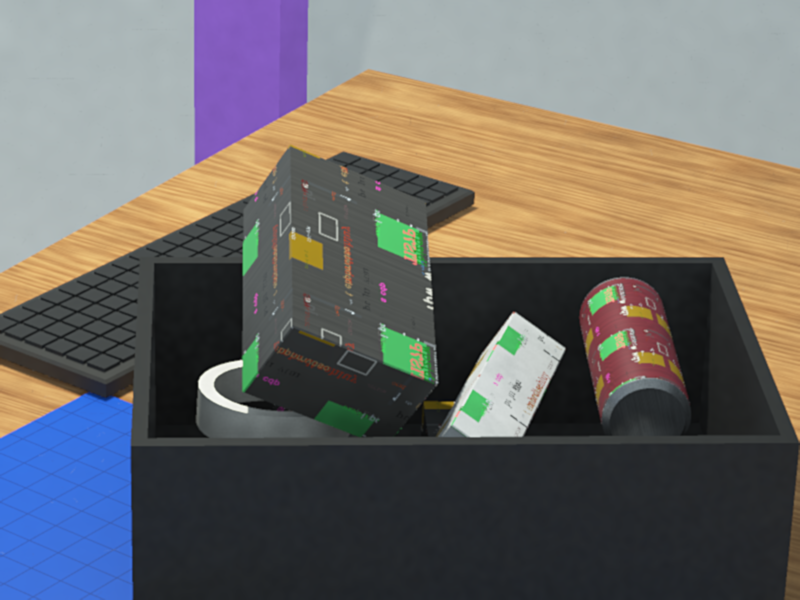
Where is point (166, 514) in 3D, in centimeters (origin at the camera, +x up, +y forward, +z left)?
(-12.2, 160.6, 13.3)

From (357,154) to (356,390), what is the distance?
0.693 m

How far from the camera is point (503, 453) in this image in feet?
5.259

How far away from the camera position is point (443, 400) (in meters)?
1.868

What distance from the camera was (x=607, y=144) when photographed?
2.355m

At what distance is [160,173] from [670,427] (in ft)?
8.263

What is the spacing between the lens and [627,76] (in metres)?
4.547

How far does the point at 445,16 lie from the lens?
4788mm

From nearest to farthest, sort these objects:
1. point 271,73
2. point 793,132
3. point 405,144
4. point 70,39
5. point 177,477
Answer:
point 177,477, point 405,144, point 271,73, point 793,132, point 70,39

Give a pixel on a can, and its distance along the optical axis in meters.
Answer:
(633, 361), 1.676 meters

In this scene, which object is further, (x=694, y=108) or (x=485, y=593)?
(x=694, y=108)

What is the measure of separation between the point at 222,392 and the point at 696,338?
13.09 inches

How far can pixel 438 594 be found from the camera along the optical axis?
1.640m

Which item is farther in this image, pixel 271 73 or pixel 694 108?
pixel 694 108

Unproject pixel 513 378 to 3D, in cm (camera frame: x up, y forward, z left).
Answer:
(-4.8, 173.3, -7.0)

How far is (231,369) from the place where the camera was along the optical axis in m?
1.730

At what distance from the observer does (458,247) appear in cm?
215.3

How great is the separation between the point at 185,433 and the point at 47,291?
0.730ft
